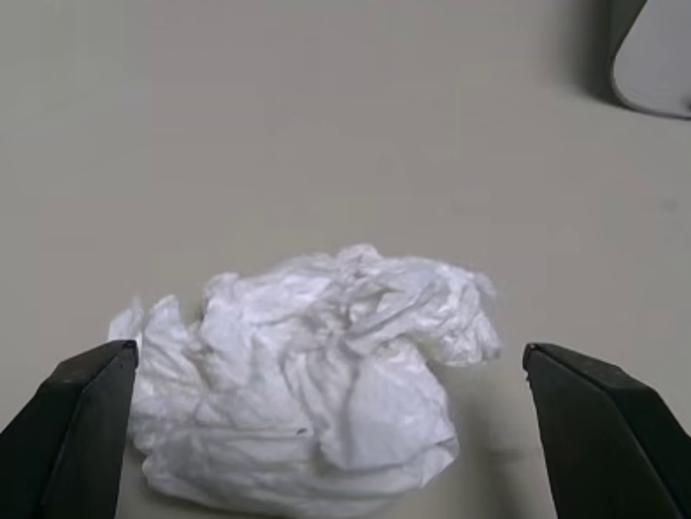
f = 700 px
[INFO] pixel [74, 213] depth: 17 cm.
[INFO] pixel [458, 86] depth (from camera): 21 cm.
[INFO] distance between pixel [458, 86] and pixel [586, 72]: 4 cm.
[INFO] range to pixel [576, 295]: 16 cm.
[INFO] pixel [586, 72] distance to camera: 21 cm.
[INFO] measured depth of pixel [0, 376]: 14 cm.
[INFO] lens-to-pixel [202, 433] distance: 11 cm.
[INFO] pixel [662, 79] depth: 21 cm.
